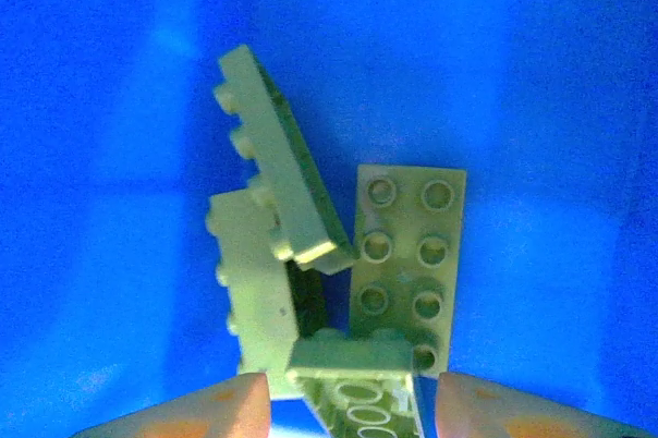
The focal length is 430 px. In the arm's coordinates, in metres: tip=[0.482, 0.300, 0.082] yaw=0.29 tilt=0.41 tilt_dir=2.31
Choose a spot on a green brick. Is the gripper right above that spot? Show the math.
Green brick: at (360, 401)
Going straight down, the gripper lands at: (361, 371)
Gap right in the image ≈ -0.002 m
Gap up in the image ≈ -0.012 m
Image right, in the arm's axes = (cos(yaw), sin(yaw)) = (cos(0.29), sin(0.29)) = (0.958, 0.286)
Image up, in the arm's axes = (-sin(yaw), cos(yaw)) = (-0.286, 0.958)
Move = gap right × image right + gap up × image up = -0.002 × (0.958, 0.286) + (-0.012) × (-0.286, 0.958) = (0.002, -0.012) m
New position = tip + move = (0.482, 0.300) + (0.002, -0.012) = (0.484, 0.288) m
Length of the move = √(0.002² + (-0.012)²) = 0.012 m
Lined up (within 0.02 m)? 0.012 < 0.02, so yes
